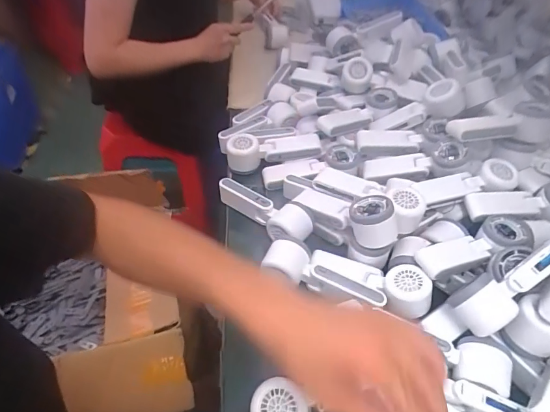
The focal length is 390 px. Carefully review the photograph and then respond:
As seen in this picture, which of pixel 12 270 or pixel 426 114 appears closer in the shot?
pixel 12 270

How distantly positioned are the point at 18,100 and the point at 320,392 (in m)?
1.734

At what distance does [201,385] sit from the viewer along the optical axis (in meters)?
0.770

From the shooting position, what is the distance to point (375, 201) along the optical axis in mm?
517

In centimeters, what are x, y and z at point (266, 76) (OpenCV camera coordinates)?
(-1.9, -29.4, 87.5)

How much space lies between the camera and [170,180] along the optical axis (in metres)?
1.095

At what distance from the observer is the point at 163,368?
69.0 centimetres

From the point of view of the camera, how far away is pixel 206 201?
3.625ft

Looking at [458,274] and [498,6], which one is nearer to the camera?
[458,274]

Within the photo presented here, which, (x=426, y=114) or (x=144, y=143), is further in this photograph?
(x=144, y=143)

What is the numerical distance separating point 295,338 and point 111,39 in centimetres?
87.2

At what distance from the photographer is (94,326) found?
812 mm

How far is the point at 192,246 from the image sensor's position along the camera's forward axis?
376 millimetres

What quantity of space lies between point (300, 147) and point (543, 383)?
1.480 feet

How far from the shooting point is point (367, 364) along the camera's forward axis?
278 millimetres

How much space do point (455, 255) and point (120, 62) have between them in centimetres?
84.6

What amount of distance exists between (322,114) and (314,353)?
47.3cm

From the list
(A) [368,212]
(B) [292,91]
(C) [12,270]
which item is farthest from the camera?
(B) [292,91]

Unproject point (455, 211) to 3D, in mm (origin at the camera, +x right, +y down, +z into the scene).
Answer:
(265, 8, 566)

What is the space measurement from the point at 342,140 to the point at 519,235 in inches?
11.83

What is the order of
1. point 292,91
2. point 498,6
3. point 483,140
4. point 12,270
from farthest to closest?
point 498,6, point 292,91, point 483,140, point 12,270

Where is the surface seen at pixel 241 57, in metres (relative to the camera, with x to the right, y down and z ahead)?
(-0.069, -0.312, 0.810)

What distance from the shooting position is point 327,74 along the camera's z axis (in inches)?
29.85
